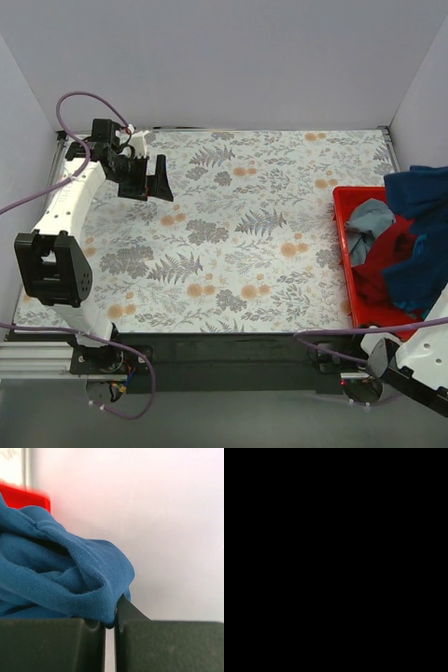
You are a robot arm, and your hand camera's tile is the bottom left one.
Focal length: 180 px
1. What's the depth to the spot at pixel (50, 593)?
I'd say 9.0 centimeters.
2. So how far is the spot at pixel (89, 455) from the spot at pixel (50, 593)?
About 38.9 centimeters.
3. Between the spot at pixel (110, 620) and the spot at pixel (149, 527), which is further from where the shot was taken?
the spot at pixel (149, 527)
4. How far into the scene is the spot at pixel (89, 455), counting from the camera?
I'd estimate 39.4 centimeters.
